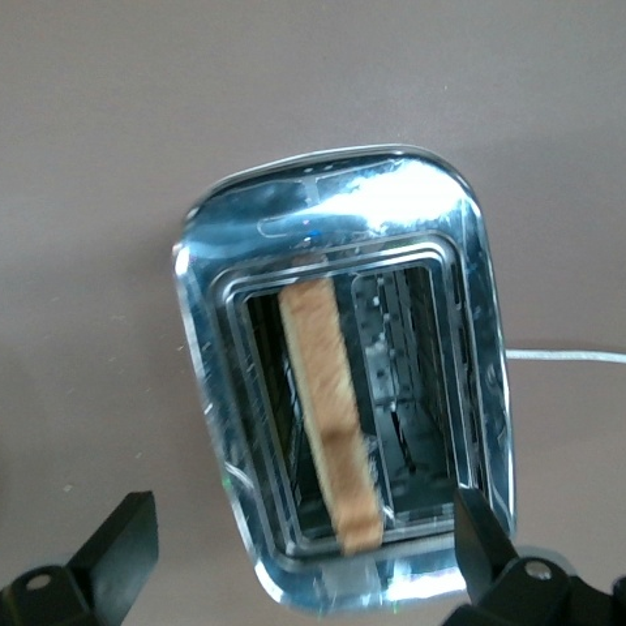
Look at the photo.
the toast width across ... 1 in
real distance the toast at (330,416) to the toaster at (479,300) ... 4 in
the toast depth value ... 9 in
